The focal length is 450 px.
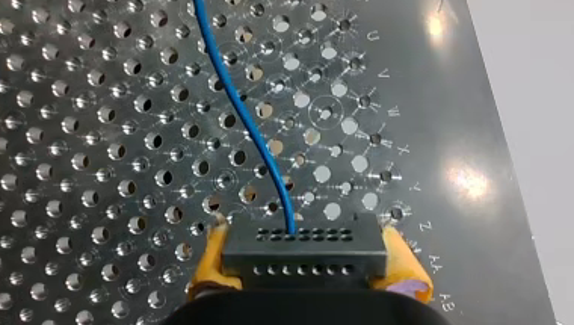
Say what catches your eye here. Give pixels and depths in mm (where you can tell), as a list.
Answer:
- cable (242, 115)
- perforated table (88, 138): 243 mm
- connector (304, 262)

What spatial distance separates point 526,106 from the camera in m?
0.228

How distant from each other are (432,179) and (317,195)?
0.191 ft

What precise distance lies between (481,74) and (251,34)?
11.8 cm

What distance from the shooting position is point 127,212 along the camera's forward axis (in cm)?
23.8

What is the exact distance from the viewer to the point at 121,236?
0.780 feet

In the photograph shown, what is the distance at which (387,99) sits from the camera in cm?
23.0

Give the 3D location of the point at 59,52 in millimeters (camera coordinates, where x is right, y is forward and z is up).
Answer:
(-119, 244, 57)

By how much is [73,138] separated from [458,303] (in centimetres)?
21.4

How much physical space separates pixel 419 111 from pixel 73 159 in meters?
0.180

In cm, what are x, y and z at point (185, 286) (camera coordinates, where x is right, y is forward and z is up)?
(-5.3, 23.4, -6.4)

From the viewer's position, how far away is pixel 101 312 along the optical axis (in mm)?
237

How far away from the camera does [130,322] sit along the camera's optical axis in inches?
9.27

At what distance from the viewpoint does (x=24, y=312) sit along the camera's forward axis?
24.0cm

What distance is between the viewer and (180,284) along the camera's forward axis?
0.234m
